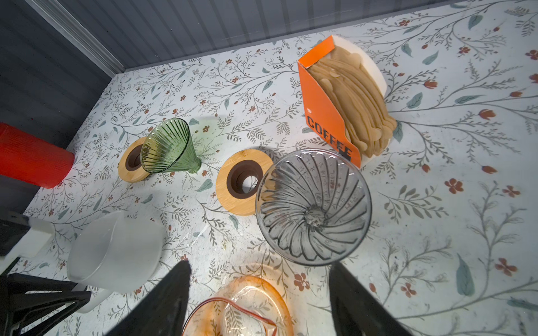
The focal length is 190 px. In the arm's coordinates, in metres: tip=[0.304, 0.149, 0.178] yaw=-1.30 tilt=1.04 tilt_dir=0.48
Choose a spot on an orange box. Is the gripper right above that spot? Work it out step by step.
Orange box: pixel (322, 116)
Where the gripper would land: (302, 277)
Gap right in the image ~ 0.055 m
Gap up in the image ~ 0.176 m
Image right, in the arm's axes = (cos(yaw), sin(yaw)) = (cos(-1.30), sin(-1.30)) = (0.267, -0.964)
Image up, in the arm's axes = (-sin(yaw), cos(yaw)) = (0.964, 0.267)
Move = gap right * image right + gap up * image up = 0.055 * (0.267, -0.964) + 0.176 * (0.964, 0.267) = (0.184, -0.006) m
Target = tip + move = (0.304, 0.149) + (0.184, -0.006) = (0.488, 0.143) m
Length of the move = sqrt(0.184**2 + (-0.006)**2) = 0.184 m
Lined up (within 0.02 m)? 0.184 >= 0.02, so no
